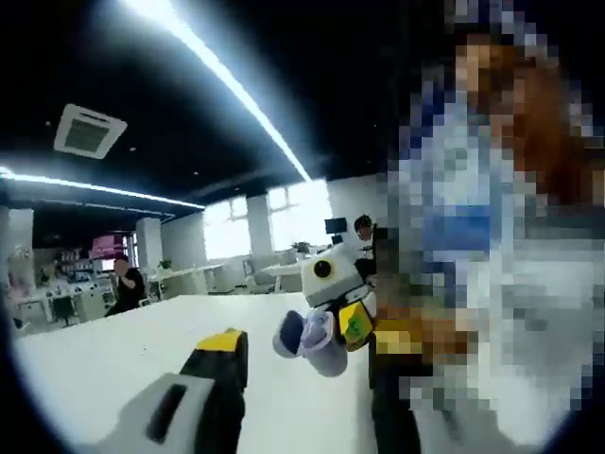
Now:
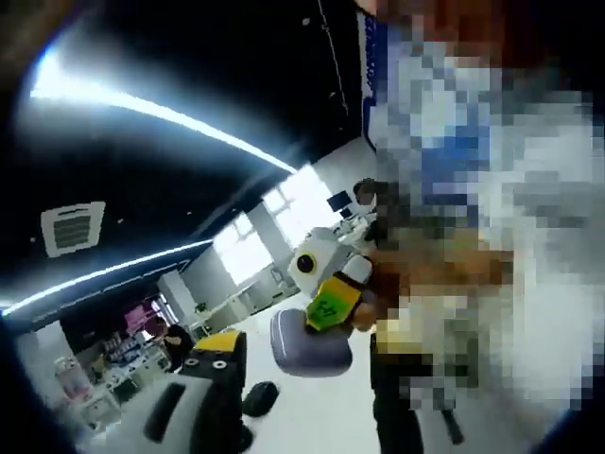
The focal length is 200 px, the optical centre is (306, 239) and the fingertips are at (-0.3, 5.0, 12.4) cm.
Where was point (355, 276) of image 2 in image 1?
[369, 309]
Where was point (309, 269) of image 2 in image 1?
[324, 275]
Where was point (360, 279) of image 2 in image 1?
[372, 313]
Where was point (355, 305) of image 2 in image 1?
[369, 332]
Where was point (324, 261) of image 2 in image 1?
[342, 275]
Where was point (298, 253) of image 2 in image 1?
[318, 258]
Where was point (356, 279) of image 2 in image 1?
[369, 311]
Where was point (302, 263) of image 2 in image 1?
[320, 267]
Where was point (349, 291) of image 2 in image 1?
[366, 319]
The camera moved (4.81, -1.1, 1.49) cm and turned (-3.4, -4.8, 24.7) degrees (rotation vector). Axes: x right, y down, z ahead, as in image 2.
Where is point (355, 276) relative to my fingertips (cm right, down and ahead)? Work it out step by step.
In image 1: (369, 309)
Lens distortion: too large to triangulate
Depth by eye ≈ 16.2 cm
Right of the camera ≈ 4.1 cm
Down from the camera ≈ 3.1 cm
From the fingertips = (right, down, depth) − fingertips = (4.1, 3.1, 16.2) − (-0.3, 5.0, 12.4) = (4.4, -1.9, 3.8) cm
Would the fingertips close on that exact spot? no
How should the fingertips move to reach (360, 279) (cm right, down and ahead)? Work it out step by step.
In image 1: (372, 313)
Lens distortion: too large to triangulate
Depth by eye ≈ 16.0 cm
Right of the camera ≈ 4.5 cm
Down from the camera ≈ 3.3 cm
From the fingertips = (right, down, depth) − fingertips = (4.5, 3.3, 16.0) − (-0.3, 5.0, 12.4) = (4.8, -1.7, 3.6) cm
Would the fingertips close on that exact spot? no
